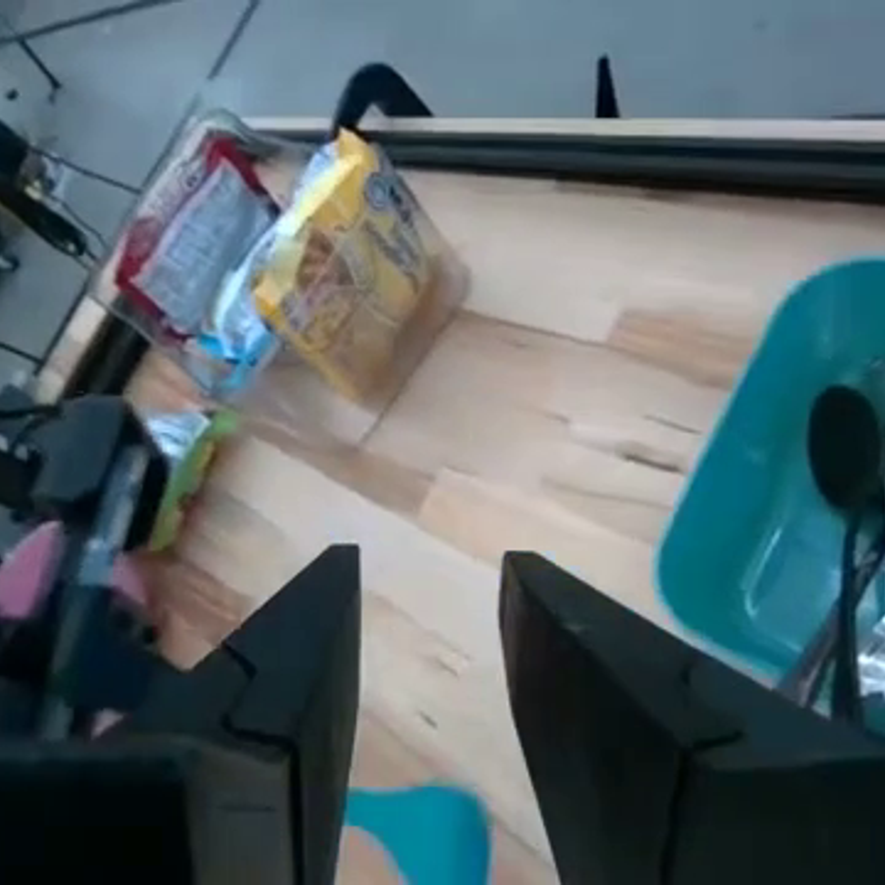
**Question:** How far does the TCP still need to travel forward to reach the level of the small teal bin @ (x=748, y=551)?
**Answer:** about 19 centimetres

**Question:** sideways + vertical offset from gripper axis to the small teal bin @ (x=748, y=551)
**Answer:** 15 centimetres right / 10 centimetres down

